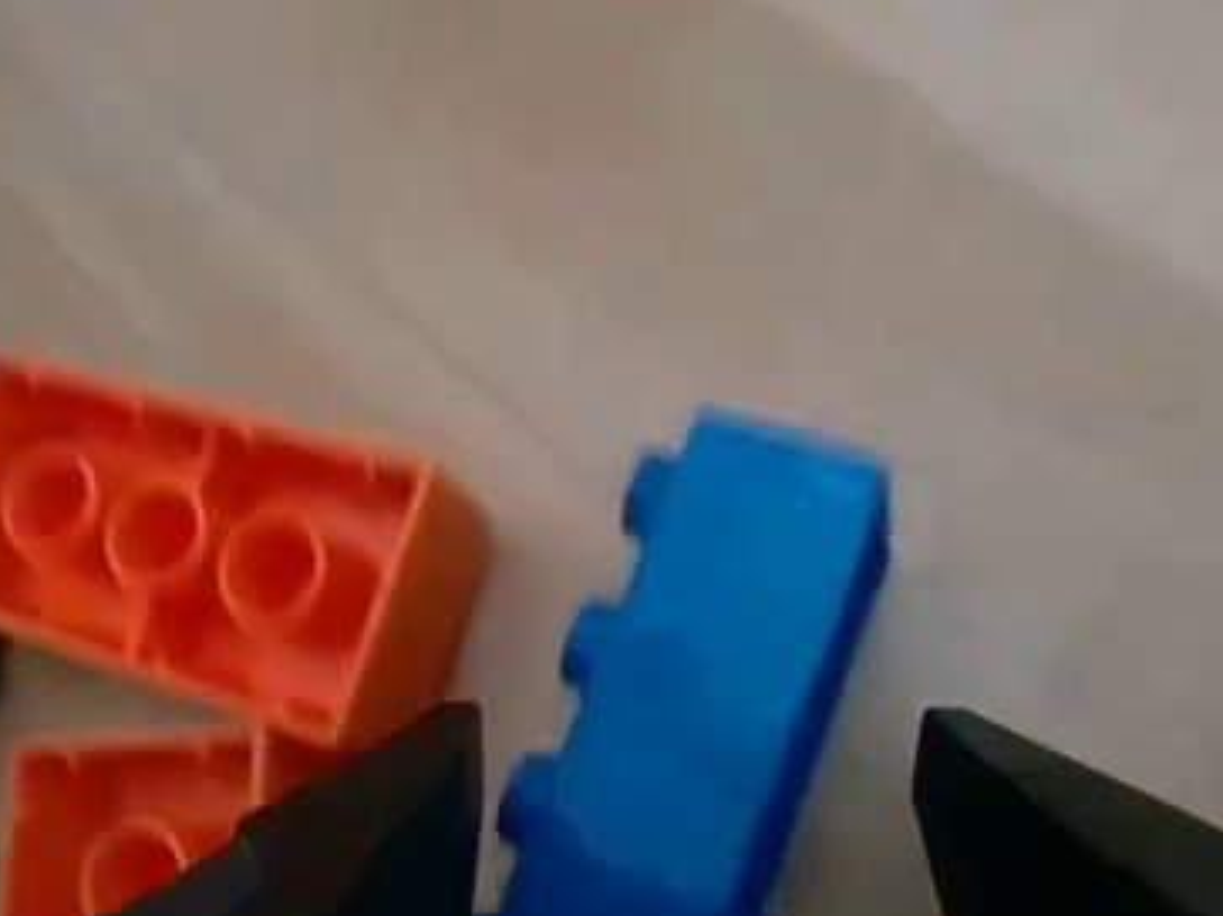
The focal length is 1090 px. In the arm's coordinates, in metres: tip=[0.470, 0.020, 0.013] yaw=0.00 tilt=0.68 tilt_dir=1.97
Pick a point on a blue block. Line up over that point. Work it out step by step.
Blue block: pixel (675, 752)
Spot straight below the gripper: (720, 737)
Gap right in the picture: about -0.001 m
Gap up in the picture: about -0.002 m
Picture right, in the arm's axes = (cos(yaw), sin(yaw)) = (cos(0.00), sin(0.00)) = (1.000, 0.000)
Picture up, in the arm's axes = (-sin(yaw), cos(yaw)) = (0.000, 1.000)
Move = gap right * picture right + gap up * picture up = -0.001 * (1.000, 0.000) + (-0.002) * (0.000, 1.000) = (-0.001, -0.002) m
Target = tip + move = (0.470, 0.020) + (-0.001, -0.002) = (0.469, 0.018) m
Length of the move = sqrt((-0.001)^2 + (-0.002)^2) = 0.002 m
Lined up already (within 0.02 m)? 0.002 < 0.02, so yes
